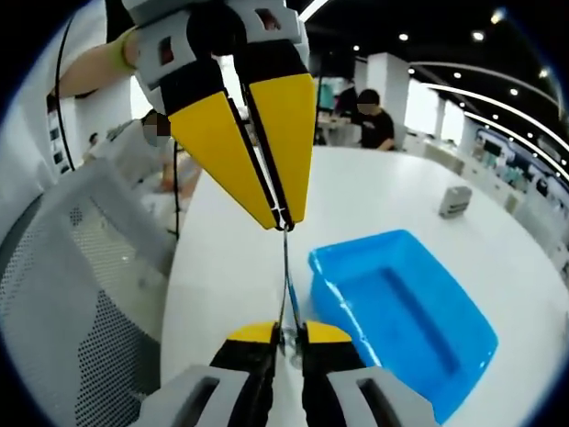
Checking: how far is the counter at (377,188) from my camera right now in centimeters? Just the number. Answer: 41.8
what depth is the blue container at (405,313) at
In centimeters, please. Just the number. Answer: 15.0
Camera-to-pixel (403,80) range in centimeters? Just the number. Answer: 260.3
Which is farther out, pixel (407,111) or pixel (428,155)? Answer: pixel (407,111)
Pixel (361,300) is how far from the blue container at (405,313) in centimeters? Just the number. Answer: 5.2
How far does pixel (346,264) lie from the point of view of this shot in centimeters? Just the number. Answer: 17.7
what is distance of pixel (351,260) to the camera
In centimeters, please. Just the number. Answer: 17.6
